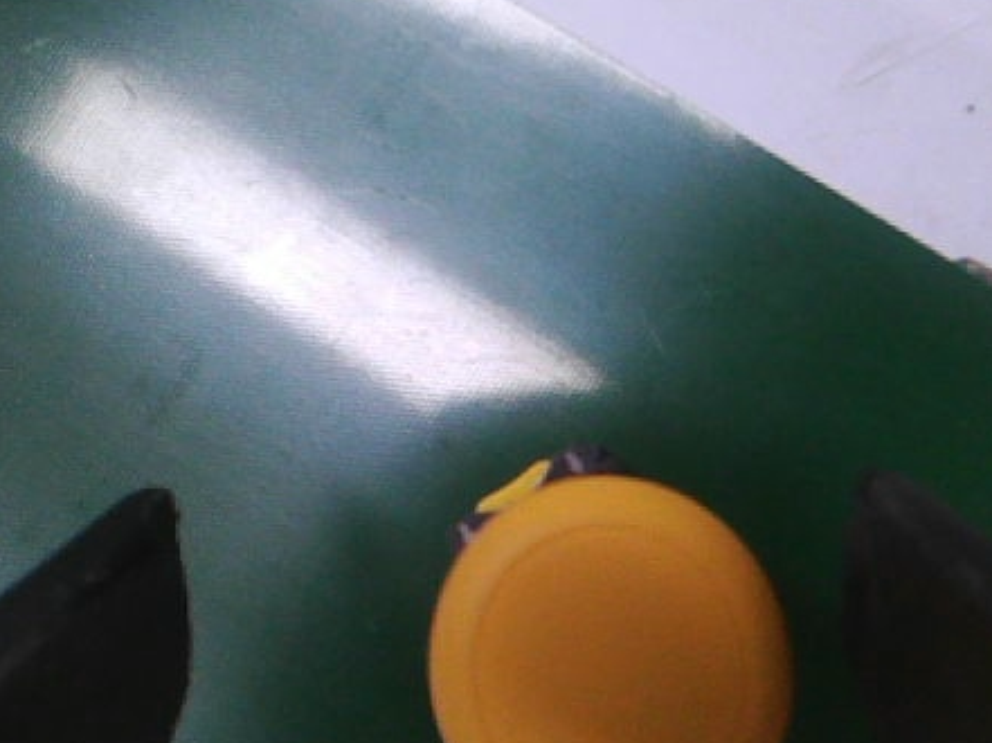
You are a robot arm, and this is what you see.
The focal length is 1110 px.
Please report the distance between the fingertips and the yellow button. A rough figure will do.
0.01 m.
